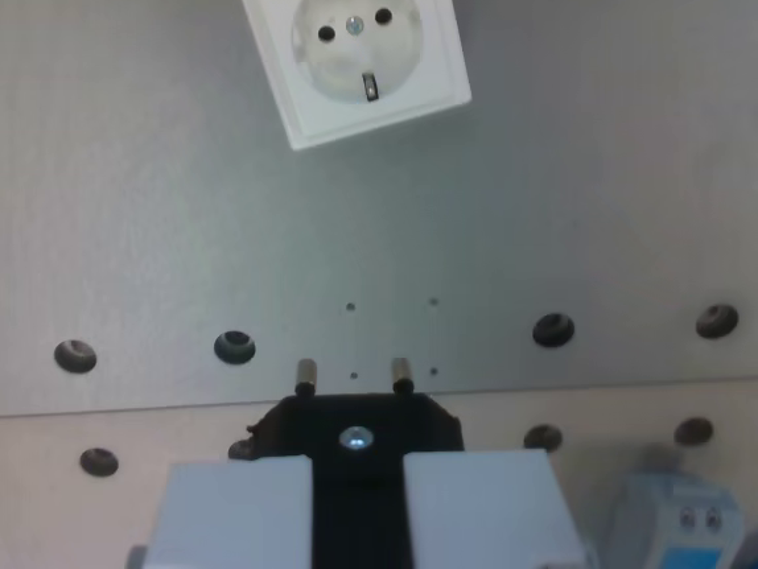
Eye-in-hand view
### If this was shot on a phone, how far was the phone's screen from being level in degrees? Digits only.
29

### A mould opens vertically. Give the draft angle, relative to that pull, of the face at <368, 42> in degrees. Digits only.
82

